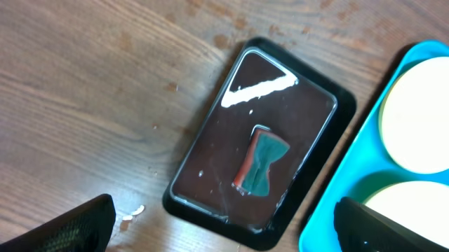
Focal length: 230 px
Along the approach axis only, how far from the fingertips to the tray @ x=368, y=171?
24.3 cm.
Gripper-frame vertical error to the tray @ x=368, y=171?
Down by 16.6 cm.
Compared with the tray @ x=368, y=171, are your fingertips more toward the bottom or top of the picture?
Bottom.
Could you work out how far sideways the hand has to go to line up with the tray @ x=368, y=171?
Right by 24.5 cm.
